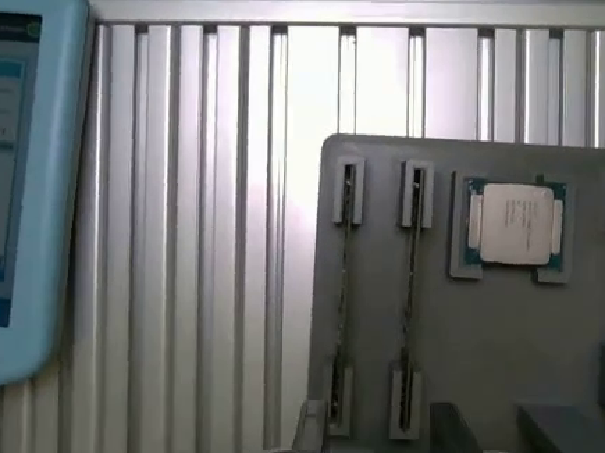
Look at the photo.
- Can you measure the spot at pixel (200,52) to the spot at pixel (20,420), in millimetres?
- Around 238 millimetres, point to point.
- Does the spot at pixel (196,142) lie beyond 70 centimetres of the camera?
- No
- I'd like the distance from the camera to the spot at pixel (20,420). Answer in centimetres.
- It's roughly 33 centimetres from the lens.
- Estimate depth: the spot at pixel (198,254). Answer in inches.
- Depth: 13 inches.
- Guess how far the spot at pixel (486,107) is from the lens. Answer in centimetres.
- 30 centimetres or so.
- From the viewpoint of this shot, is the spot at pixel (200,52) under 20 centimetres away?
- No
